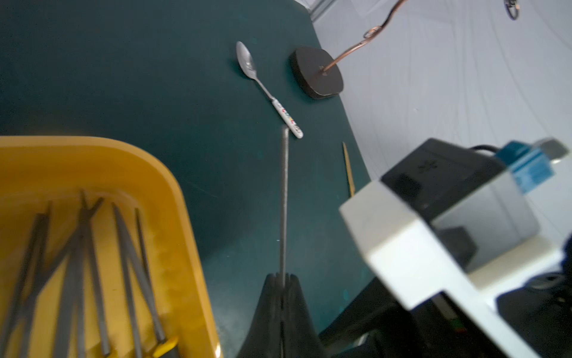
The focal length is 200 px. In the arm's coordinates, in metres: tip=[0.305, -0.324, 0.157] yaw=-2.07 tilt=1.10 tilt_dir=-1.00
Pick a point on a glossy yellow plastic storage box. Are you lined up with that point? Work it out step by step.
Glossy yellow plastic storage box: at (50, 167)
Spot straight below the gripper: (284, 288)
Offset right in the picture ≈ -0.104 m
Offset up in the picture ≈ 0.064 m
Picture right, in the arm's axes = (cos(yaw), sin(yaw)) = (cos(-2.07), sin(-2.07)) = (-0.479, -0.878)
Picture up, in the arm's axes = (-sin(yaw), cos(yaw)) = (0.878, -0.479)
Move = offset right × picture right + offset up × picture up = -0.104 × (-0.479, -0.878) + 0.064 × (0.878, -0.479) = (0.106, 0.061) m
New position = tip + move = (0.305, -0.324) + (0.106, 0.061) = (0.411, -0.263) m
Length of the move = √(0.106² + 0.061²) = 0.122 m
Lined up (within 0.02 m)? 0.122 ≥ 0.02, so no
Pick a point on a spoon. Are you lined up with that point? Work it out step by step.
Spoon: at (245, 58)
Spot straight below the gripper: (284, 288)
Offset right in the picture ≈ 0.035 m (as if seen from straight overhead; perspective puts the point's pixel left of the landing spot)
Offset up in the picture ≈ 0.304 m
Picture right, in the arm's axes = (cos(yaw), sin(yaw)) = (cos(-2.07), sin(-2.07)) = (-0.479, -0.878)
Picture up, in the arm's axes = (-sin(yaw), cos(yaw)) = (0.878, -0.479)
Move = offset right × picture right + offset up × picture up = 0.035 × (-0.479, -0.878) + 0.304 × (0.878, -0.479) = (0.250, -0.176) m
New position = tip + move = (0.305, -0.324) + (0.250, -0.176) = (0.555, -0.500) m
Length of the move = √(0.250² + (-0.176)²) = 0.306 m
Lined up (within 0.02 m)? 0.306 ≥ 0.02, so no
